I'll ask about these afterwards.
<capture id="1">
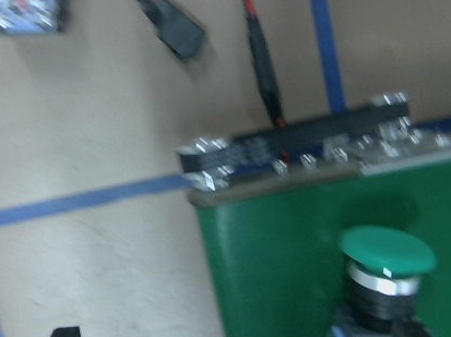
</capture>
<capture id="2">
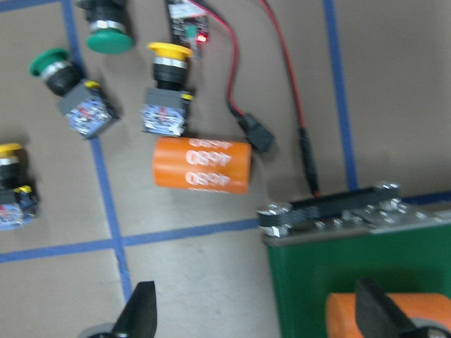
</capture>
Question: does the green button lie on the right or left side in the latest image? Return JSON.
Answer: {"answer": "left"}

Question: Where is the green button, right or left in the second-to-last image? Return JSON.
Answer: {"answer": "right"}

